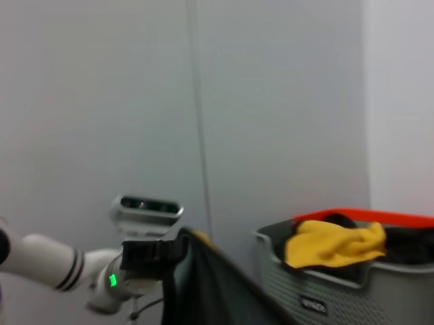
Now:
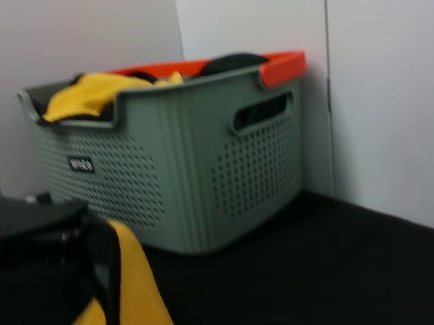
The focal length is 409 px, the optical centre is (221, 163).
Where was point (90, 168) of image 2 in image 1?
[323, 310]
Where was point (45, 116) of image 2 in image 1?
[286, 261]
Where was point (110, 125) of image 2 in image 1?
[355, 286]
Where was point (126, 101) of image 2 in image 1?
[375, 272]
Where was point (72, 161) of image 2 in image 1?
[304, 300]
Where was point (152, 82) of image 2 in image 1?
[352, 227]
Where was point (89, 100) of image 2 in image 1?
[321, 251]
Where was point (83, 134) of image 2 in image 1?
[323, 284]
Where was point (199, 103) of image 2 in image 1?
out of view
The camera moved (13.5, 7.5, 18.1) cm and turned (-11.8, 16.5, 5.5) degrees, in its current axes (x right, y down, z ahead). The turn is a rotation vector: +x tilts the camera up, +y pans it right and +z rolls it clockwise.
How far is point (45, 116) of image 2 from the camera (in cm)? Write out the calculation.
Match in image 1: (286, 261)
Lens distortion: small
Without the rotation = (286, 261) rotated by (11.8, -16.5, -5.5) degrees = (172, 173)
Disparity in x = 172 - 45 = 127 px
Pixels from centre = 172 - 221 = -49 px
Depth = (focal length * move right - pixels from centre * move ahead) / disparity = (409 * 13.5 - (-49) * 18.1) / 127 = (5521.5 - (-886.9)) / 127 = 6408.4 / 127 = 50.5 cm
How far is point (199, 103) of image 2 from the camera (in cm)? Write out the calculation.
Match in image 1: out of view, so can't triangulate
Depth ~ 39.4 cm
